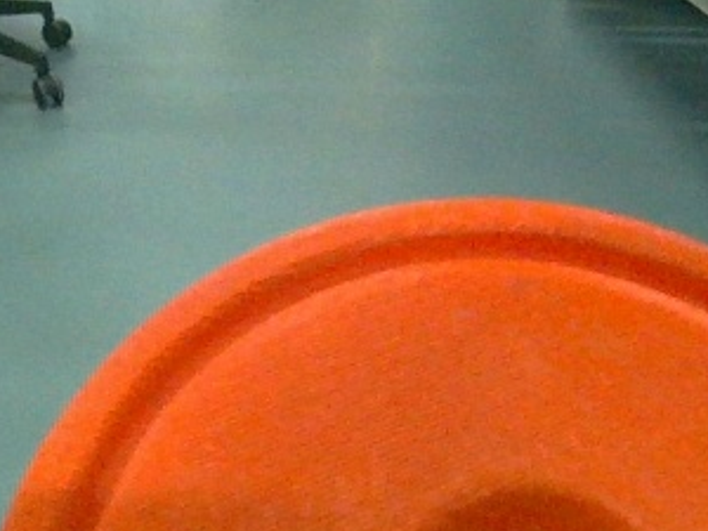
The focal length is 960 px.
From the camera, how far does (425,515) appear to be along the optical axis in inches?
3.22

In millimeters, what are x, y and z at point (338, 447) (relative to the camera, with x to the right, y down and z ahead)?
(-2, 16, 84)

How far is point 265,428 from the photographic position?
0.084 metres

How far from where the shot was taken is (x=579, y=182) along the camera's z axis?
4.973ft

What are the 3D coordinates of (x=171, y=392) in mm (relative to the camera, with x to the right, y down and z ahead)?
(-17, 12, 85)

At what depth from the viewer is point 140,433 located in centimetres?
8.4

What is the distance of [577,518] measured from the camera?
83mm

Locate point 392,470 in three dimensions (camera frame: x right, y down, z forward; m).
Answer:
(0.003, 0.018, 0.083)

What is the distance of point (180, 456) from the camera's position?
8.3cm

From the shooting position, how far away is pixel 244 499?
8.2 cm

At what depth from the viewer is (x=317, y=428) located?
0.085 meters

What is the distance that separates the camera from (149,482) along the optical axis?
8.2cm
